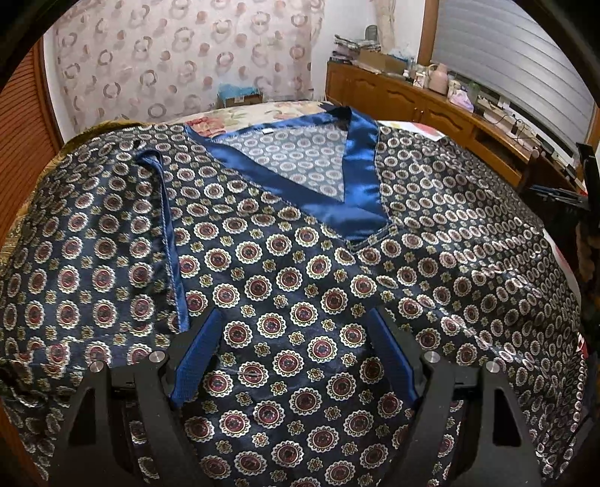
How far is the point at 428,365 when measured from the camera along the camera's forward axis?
0.07 meters

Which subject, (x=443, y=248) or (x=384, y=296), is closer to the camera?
(x=384, y=296)

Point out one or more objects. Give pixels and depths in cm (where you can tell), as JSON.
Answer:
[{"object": "plain bright-blue satin band", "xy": [360, 194]}, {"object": "wooden sideboard", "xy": [431, 108], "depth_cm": 99.8}, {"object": "small white tag", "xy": [267, 131], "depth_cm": 26.2}, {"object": "bed", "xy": [263, 110], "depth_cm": 106.4}]

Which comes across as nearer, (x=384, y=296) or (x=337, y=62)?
(x=384, y=296)

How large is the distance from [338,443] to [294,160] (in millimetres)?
236

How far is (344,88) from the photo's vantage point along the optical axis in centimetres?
156.7

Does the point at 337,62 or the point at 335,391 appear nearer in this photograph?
the point at 335,391

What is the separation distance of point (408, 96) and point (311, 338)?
1.61m

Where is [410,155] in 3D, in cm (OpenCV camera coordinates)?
(14.1, -11.6, 23.5)

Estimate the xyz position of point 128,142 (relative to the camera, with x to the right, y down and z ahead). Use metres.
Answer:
(-0.152, -0.100, 0.155)

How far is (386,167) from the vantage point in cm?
22.7

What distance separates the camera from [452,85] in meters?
0.95

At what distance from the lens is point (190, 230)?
0.14 m

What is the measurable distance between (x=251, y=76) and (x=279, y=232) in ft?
6.35

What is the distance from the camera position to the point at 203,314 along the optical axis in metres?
0.10

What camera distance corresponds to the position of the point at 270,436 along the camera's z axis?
0.08 metres

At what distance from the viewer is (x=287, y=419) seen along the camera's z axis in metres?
0.09

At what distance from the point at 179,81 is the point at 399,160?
1844mm
